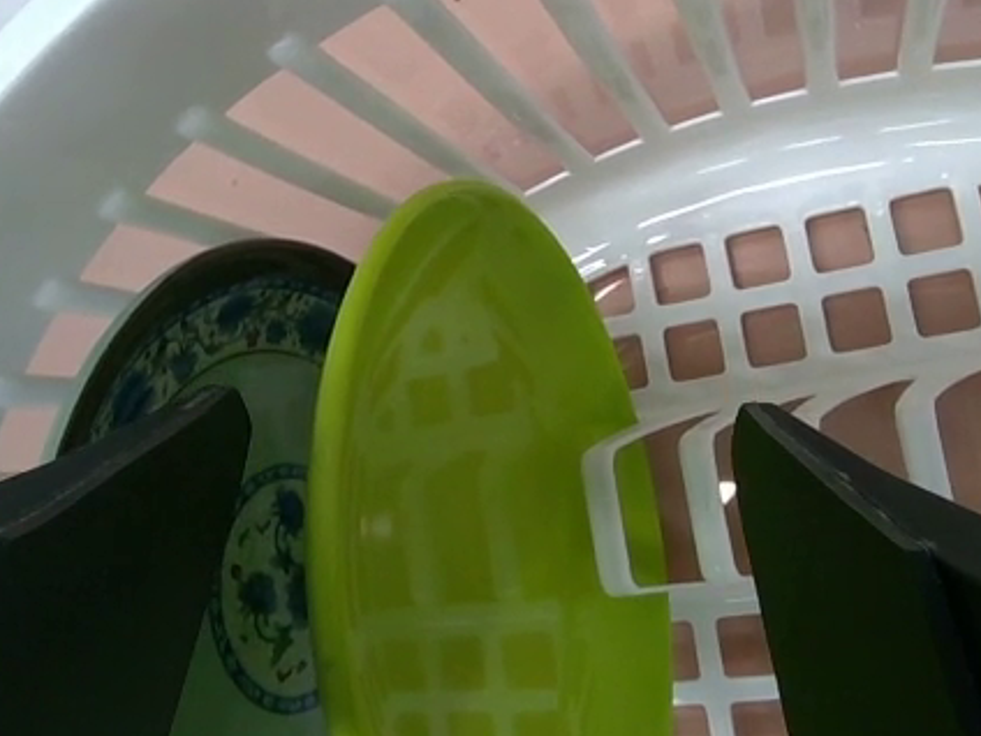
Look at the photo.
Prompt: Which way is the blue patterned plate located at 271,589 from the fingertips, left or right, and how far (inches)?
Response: left: 1.9

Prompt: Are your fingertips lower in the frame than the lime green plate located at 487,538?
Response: no

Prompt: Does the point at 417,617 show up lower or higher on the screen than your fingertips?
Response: lower

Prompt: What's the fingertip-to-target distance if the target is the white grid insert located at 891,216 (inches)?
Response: 5.7

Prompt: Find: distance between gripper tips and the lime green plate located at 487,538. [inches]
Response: 1.6

